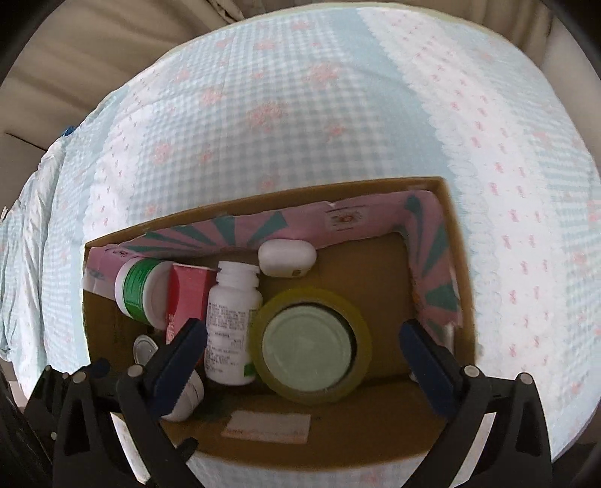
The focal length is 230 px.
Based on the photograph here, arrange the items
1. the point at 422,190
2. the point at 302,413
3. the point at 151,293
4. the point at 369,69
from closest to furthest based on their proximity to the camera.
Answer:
1. the point at 422,190
2. the point at 302,413
3. the point at 151,293
4. the point at 369,69

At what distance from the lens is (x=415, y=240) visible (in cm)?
16.2

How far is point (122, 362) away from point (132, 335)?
0.121 feet

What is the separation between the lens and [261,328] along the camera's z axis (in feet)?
0.570

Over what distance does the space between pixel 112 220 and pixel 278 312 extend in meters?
0.318

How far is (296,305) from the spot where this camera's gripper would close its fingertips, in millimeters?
42

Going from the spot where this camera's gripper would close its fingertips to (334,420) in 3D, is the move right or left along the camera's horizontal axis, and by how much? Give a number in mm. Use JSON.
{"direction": "right", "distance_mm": 24}

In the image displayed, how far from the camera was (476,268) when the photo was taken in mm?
180

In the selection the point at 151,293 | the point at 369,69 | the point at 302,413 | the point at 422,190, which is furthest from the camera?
the point at 369,69

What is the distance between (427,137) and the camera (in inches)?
8.06

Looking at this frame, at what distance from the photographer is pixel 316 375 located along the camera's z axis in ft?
0.516

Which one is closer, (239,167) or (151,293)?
(151,293)

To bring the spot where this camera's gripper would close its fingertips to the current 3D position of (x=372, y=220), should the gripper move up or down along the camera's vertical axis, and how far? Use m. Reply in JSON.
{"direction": "up", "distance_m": 0.060}

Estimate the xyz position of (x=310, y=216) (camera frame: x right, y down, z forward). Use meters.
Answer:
(0.006, -0.024, 0.145)

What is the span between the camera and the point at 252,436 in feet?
0.406

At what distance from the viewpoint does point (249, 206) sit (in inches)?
5.18

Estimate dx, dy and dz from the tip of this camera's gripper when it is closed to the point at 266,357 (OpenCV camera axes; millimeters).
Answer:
(-28, 46, 39)

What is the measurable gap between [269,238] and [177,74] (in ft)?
1.446

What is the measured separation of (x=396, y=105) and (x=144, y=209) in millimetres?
352

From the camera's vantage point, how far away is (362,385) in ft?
0.589

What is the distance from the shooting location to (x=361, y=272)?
19.6 centimetres

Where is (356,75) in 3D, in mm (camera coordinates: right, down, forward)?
(74, -239, 231)

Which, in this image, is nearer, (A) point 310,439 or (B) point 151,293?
(A) point 310,439

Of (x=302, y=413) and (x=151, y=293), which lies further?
(x=151, y=293)

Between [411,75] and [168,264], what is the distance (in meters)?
0.380

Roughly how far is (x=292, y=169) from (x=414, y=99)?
0.605 ft

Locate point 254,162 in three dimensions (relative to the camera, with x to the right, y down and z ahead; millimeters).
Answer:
(-51, -101, 236)
